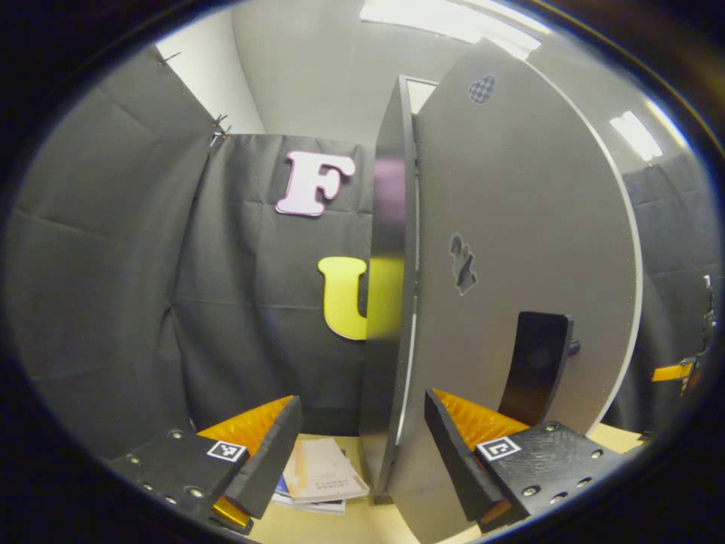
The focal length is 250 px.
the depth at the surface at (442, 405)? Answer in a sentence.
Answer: From the lens, the surface at (442, 405) is about 113 mm away.
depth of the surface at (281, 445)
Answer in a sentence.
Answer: Along the camera's viewing axis, the surface at (281, 445) is 86 mm out.
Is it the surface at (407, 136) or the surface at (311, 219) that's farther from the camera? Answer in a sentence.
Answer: Comparing how far the surface at (407, 136) and the surface at (311, 219) are from the camera, the farther is the surface at (311, 219).
